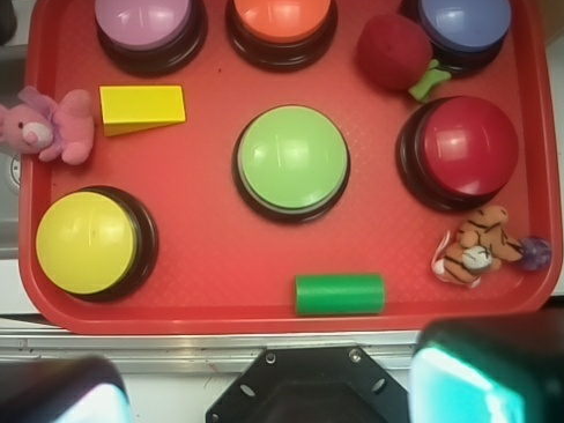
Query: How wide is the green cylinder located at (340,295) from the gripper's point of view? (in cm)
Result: 2.8 centimeters.
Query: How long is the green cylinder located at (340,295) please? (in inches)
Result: 2.4 inches.
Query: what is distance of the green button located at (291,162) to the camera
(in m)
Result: 0.260 meters.
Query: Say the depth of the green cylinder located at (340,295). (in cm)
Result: 26.2 centimeters.
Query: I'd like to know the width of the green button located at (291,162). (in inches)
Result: 3.1 inches.
